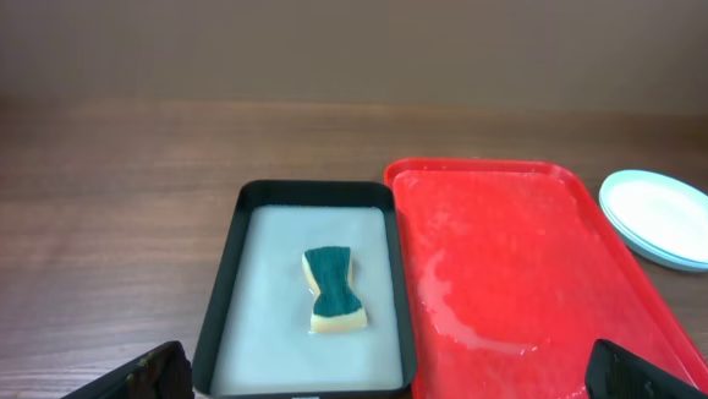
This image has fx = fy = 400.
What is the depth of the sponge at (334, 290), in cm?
41.8
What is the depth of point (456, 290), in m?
0.442
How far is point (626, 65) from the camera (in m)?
0.742
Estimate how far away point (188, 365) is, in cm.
9.5
